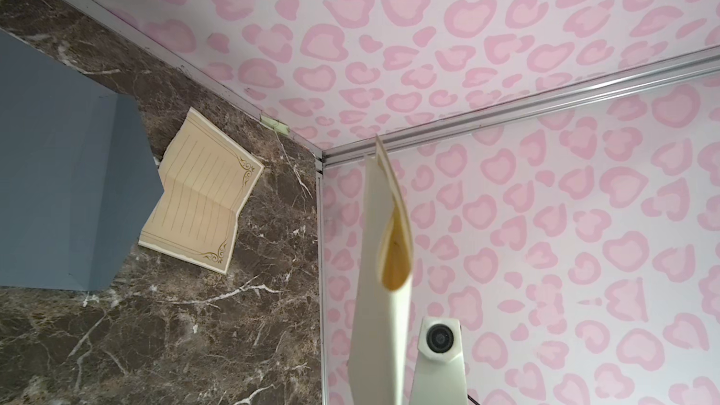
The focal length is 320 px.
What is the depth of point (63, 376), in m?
0.314
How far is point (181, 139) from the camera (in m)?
0.430
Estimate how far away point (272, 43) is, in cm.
46.6
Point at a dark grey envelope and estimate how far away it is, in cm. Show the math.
Position in the image: (55, 185)
Edges: (47, 287), (60, 63)
Apparent size = sqrt((60 - 47)**2 + (287 - 63)**2) = 224 px
True size ~ 21.8 cm
Depth = focal length * true size / apparent size = 320 * 21.8 / 224 = 31.1 cm
